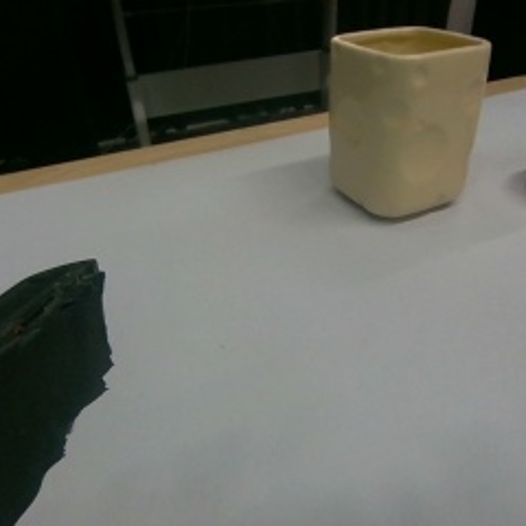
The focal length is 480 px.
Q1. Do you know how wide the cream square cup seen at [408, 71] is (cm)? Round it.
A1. 10 cm

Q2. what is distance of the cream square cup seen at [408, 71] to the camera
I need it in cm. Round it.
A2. 27 cm

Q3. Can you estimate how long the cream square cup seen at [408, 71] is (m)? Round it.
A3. 0.14 m

